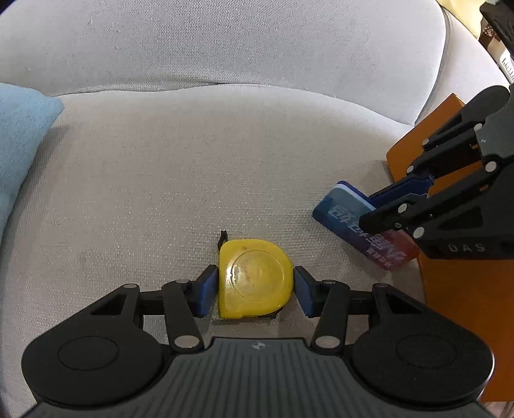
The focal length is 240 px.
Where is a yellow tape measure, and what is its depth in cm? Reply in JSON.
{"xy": [255, 278], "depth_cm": 13.3}
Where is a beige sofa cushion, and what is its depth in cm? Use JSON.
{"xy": [193, 161], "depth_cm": 23.0}
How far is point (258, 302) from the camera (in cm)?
12.8
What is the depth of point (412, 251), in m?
0.187
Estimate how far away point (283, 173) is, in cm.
25.0
